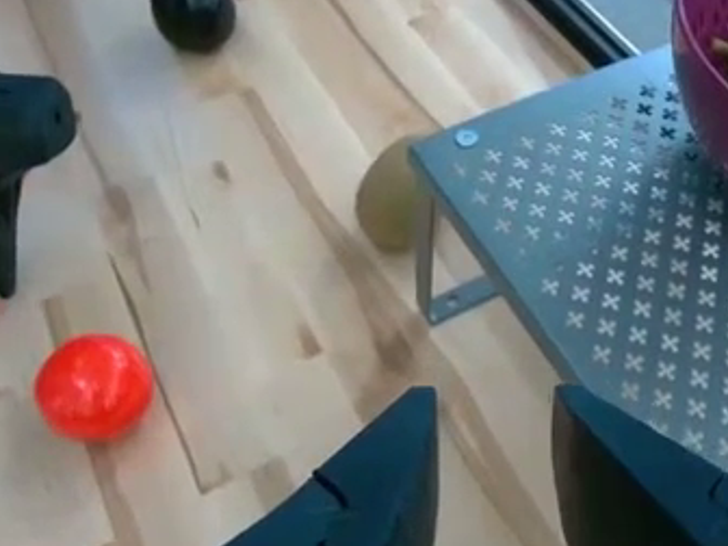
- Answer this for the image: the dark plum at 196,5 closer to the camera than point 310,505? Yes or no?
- no
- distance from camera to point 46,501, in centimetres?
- 36.5 centimetres
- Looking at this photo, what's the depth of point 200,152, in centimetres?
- 49.0 centimetres
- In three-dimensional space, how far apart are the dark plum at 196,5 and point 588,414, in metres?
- 0.494 metres
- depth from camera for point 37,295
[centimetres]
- 43.4 centimetres
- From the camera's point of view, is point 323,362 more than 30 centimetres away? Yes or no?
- yes
